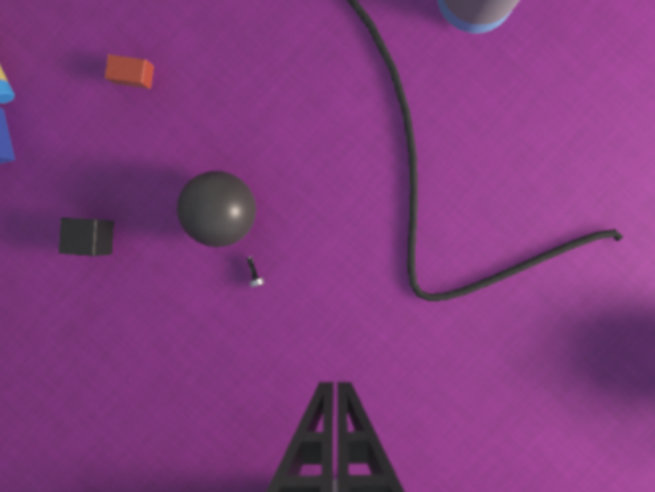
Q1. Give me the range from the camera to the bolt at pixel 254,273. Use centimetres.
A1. 36.8 centimetres

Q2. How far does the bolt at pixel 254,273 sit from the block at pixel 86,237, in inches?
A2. 5.0 inches

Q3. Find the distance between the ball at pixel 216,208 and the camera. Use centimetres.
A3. 32.0 centimetres

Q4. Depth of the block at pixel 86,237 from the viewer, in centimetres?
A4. 35.5 centimetres

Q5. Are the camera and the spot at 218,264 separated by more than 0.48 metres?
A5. no

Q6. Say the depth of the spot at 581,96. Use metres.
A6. 0.358 metres

